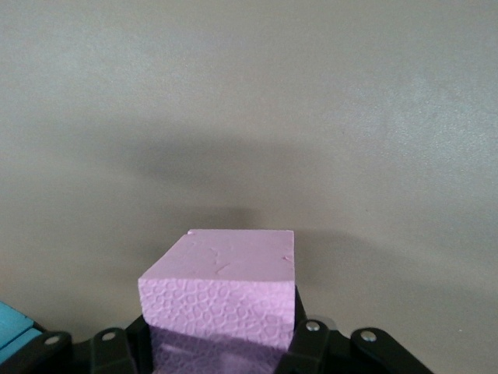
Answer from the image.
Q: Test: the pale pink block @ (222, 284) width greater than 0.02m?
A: Yes
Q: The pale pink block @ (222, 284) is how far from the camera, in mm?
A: ~110mm
